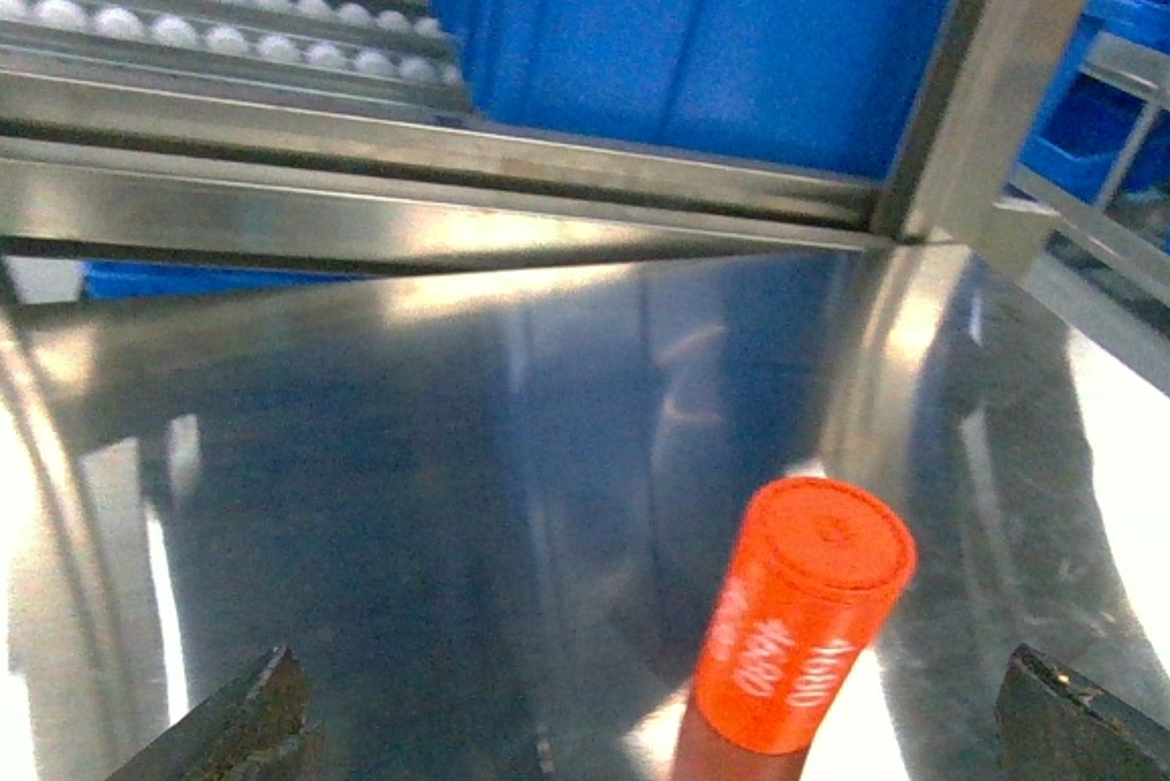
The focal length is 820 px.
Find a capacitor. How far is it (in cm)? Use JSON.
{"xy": [806, 615], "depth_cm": 22.4}
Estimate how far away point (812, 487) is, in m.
0.246
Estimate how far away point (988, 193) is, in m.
0.573
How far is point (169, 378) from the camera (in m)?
0.395
